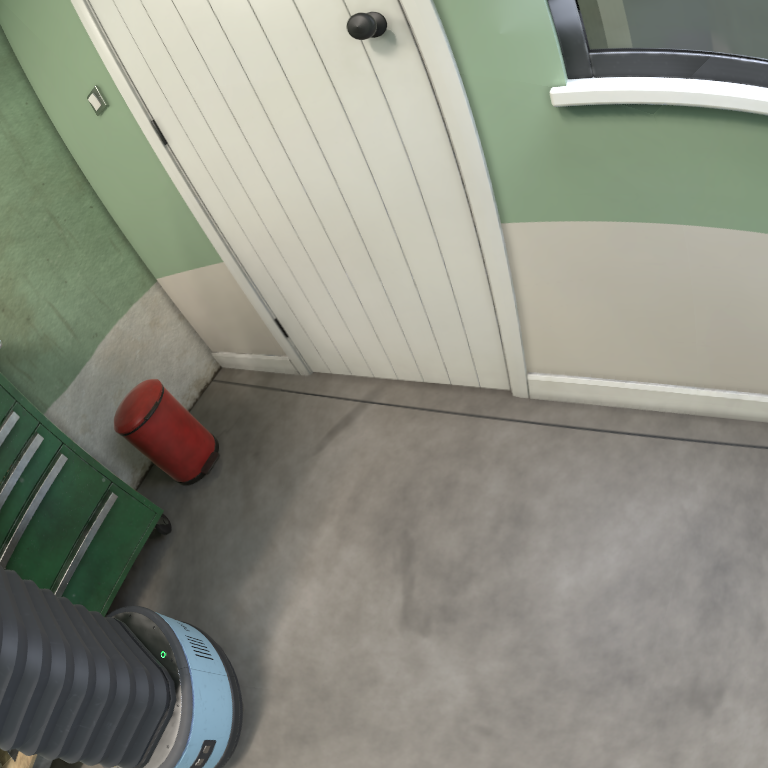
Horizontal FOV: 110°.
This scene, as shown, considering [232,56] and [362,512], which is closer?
[232,56]

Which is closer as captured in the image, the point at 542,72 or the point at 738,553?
the point at 542,72

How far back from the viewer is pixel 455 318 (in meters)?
1.031

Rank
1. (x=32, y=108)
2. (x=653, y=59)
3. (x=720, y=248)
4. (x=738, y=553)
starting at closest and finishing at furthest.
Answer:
1. (x=653, y=59)
2. (x=720, y=248)
3. (x=738, y=553)
4. (x=32, y=108)

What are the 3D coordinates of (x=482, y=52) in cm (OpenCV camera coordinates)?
(16.5, -55.7, 49.3)

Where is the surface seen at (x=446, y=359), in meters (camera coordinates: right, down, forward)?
(0.186, -0.073, 1.177)

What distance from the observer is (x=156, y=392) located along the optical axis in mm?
1217

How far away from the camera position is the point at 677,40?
1.091 metres

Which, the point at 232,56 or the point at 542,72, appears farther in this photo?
the point at 232,56

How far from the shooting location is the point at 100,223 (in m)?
1.231

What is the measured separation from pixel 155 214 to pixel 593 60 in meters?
1.367

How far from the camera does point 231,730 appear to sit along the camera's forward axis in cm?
64.9

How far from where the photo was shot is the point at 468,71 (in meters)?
0.531

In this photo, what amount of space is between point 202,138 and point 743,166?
1217 millimetres

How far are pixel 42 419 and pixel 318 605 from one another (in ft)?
2.975

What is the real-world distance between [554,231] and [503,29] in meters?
0.409

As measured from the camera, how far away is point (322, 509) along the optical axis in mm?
1125

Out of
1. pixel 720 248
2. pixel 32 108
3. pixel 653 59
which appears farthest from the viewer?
pixel 32 108

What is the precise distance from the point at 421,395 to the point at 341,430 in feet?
0.945

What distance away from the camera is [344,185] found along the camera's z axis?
0.835 meters

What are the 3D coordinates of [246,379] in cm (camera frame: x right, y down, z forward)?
(-61.8, -2.0, 172.1)

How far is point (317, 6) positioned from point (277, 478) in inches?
50.97

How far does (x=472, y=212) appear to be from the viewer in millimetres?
765
